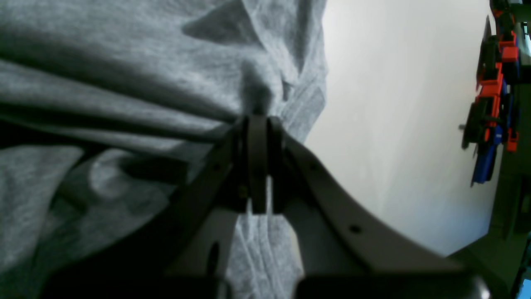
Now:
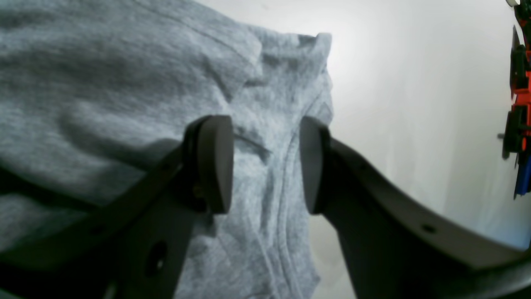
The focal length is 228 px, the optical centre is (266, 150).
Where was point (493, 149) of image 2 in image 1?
[452, 139]
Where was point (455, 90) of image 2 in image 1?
[430, 80]
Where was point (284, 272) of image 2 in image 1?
[265, 267]
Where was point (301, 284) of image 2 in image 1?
[282, 278]
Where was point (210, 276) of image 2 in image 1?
hidden
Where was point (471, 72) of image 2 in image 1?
[444, 64]
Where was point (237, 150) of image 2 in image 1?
hidden
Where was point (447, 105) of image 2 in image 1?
[422, 95]
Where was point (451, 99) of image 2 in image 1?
[426, 89]
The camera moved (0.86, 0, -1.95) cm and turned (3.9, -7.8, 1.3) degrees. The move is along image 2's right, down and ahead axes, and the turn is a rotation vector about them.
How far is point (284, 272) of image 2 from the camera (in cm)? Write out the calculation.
Same point in image 1: (265, 267)
Lens distortion: small
Without the rotation = (265, 267) rotated by (-3.9, 7.8, -1.3) degrees = (300, 288)
Disparity in x = 300 - 284 = 16 px
Pixels from centre = 300 - 266 = 34 px
Depth = (focal length * move right - pixels from centre * move ahead) / disparity = (228 * 0.86 - 34 * (-1.95)) / 16 = (196.08 - (-66.3)) / 16 = 262.38 / 16 = 16.4 cm
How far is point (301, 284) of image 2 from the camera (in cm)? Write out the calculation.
Same point in image 1: (282, 278)
Lens distortion: small
Without the rotation = (282, 278) rotated by (-3.9, 7.8, -1.3) degrees = (318, 301)
Disparity in x = 318 - 301 = 17 px
Pixels from centre = 318 - 266 = 52 px
Depth = (focal length * move right - pixels from centre * move ahead) / disparity = (228 * 0.86 - 52 * (-1.95)) / 17 = (196.08 - (-101.4)) / 17 = 297.48 / 17 = 17.5 cm
